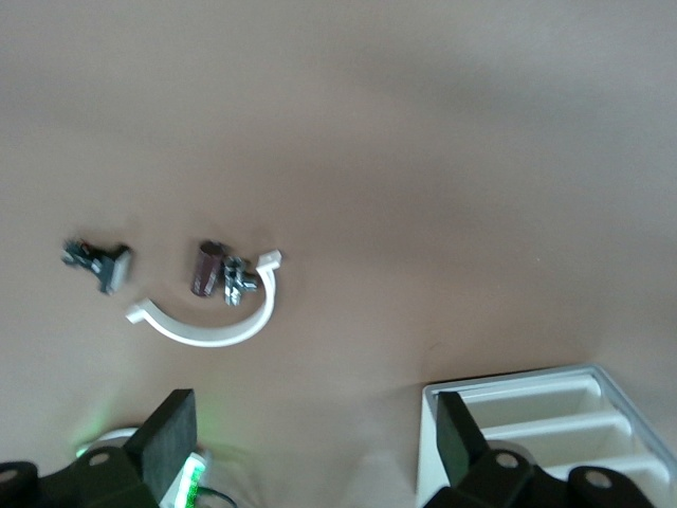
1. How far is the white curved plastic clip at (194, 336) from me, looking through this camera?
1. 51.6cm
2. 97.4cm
1
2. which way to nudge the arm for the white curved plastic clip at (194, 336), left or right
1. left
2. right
1
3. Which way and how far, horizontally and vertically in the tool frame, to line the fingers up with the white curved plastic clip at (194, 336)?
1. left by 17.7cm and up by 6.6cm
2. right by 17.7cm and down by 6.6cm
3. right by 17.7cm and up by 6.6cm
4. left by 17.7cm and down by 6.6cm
4
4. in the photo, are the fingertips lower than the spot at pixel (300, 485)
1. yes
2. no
2
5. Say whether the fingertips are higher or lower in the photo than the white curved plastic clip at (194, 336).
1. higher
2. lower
2
